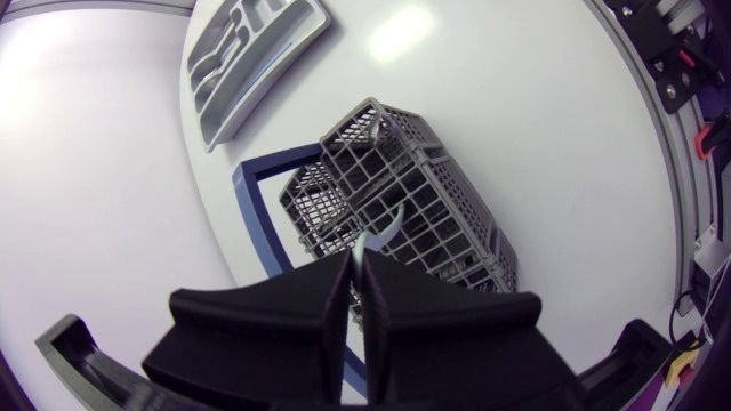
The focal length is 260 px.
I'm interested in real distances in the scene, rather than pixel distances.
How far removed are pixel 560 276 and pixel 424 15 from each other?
14.11 inches

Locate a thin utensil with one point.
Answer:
[379, 240]

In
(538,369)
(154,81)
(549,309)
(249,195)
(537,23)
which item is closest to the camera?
(538,369)

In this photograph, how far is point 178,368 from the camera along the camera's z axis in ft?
0.088

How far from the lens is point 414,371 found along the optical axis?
0.033m

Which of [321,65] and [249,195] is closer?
[249,195]

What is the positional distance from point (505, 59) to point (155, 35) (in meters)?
1.168

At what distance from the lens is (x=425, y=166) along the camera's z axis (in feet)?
0.587

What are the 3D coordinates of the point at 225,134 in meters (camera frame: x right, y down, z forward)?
(-0.253, -0.102, 0.456)

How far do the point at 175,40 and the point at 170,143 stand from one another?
20.70 inches

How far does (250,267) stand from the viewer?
1.801 ft

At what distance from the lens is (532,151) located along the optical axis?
22.8cm

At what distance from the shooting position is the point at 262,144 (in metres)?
0.450

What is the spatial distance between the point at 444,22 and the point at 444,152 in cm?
16.0

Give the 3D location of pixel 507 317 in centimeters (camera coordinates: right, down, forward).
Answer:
(2.8, 2.4, 3.7)

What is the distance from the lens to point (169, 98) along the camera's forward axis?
67.3cm

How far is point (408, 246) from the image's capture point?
0.645 ft
